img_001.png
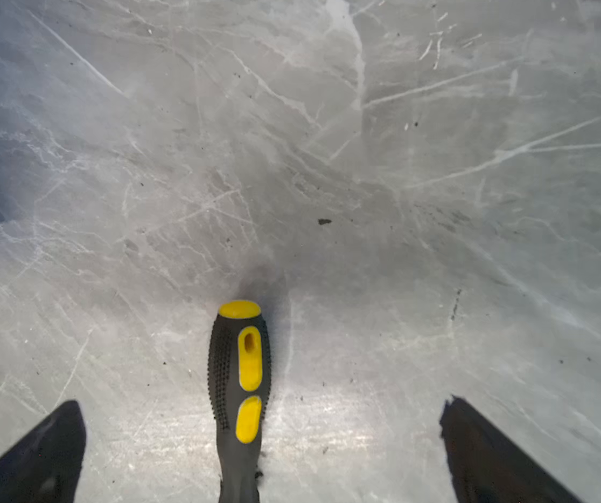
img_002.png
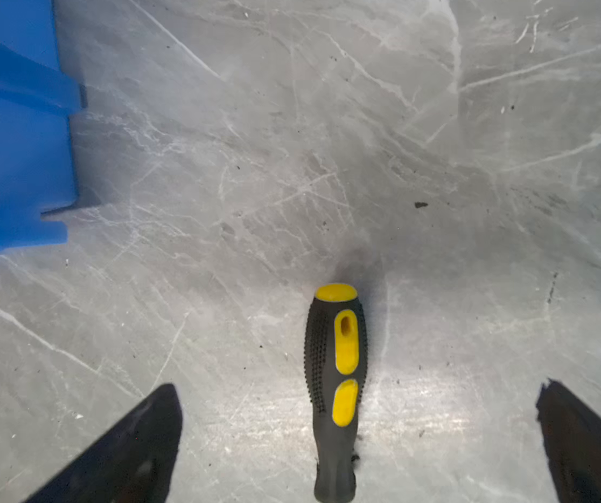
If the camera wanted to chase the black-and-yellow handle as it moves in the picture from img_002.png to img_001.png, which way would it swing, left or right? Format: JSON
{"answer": "left"}

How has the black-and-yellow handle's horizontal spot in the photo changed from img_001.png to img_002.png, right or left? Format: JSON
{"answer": "right"}

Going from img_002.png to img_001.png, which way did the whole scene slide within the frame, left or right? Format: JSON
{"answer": "left"}

